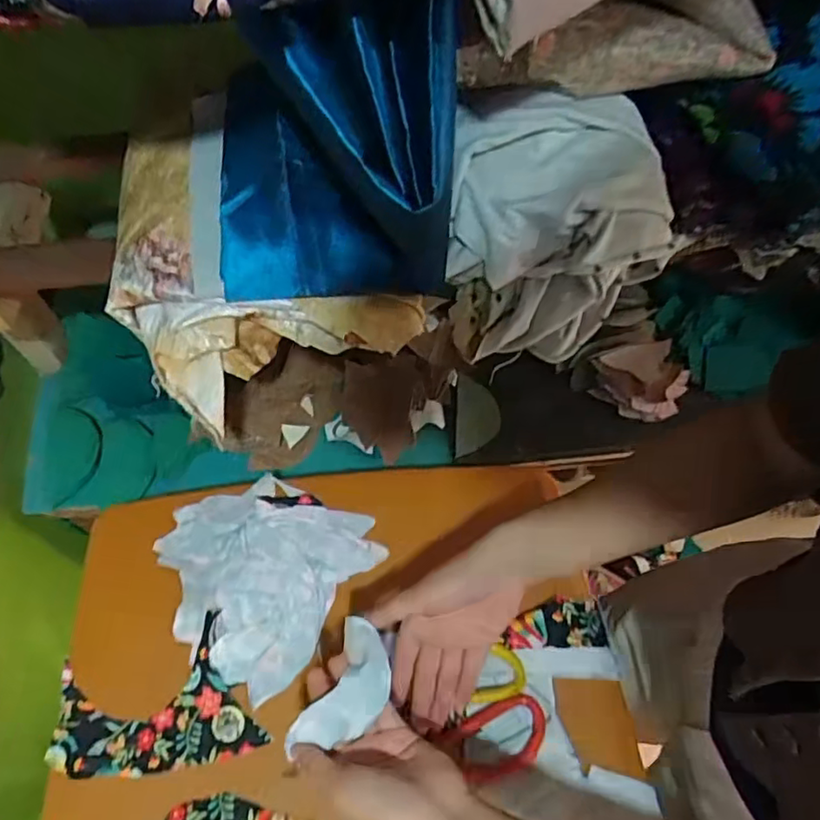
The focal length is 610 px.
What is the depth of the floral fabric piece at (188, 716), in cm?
52.9
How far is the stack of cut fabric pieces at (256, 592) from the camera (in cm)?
58.0
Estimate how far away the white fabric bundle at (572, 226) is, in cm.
51.8
